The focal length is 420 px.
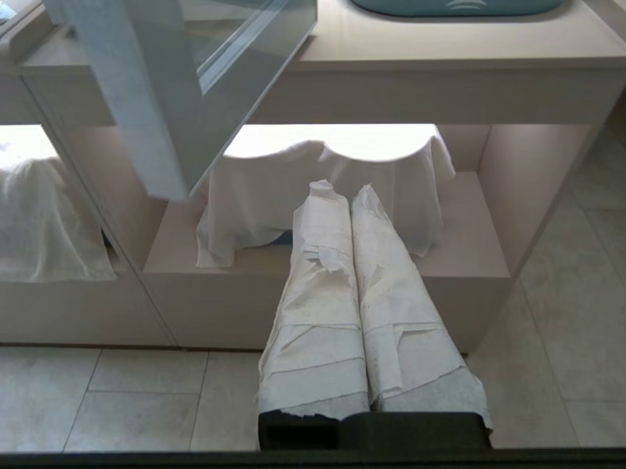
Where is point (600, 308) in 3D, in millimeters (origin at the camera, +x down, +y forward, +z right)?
(231, 1314, 896)

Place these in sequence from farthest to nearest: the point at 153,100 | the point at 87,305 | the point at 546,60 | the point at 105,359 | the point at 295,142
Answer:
the point at 105,359, the point at 87,305, the point at 295,142, the point at 546,60, the point at 153,100

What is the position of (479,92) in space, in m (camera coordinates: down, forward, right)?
(-0.197, 0.586, 0.231)

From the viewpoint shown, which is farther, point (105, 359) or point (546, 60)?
point (105, 359)

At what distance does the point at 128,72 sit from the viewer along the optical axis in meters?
0.27

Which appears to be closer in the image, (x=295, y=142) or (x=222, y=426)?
(x=295, y=142)

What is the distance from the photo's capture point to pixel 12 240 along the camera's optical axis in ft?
3.15

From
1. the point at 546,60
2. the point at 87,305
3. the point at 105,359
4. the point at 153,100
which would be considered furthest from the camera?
the point at 105,359

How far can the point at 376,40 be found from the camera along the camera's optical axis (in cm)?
58.6

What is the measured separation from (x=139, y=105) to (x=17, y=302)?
1041 mm

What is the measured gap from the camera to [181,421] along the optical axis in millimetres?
1132

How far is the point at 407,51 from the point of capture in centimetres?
56.3

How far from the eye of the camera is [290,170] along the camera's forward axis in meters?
0.84

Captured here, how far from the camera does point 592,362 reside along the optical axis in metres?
1.21

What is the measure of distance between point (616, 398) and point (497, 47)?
42.39 inches

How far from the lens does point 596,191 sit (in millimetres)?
1600

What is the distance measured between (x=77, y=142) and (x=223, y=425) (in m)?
0.80

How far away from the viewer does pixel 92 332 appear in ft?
3.88

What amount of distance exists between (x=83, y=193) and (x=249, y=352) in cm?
68.0

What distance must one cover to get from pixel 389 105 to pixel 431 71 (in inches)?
2.84

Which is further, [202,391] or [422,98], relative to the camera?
[202,391]

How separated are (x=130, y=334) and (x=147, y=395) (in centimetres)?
17.6

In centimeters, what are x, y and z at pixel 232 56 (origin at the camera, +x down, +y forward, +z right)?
(-16.1, 38.2, -7.3)
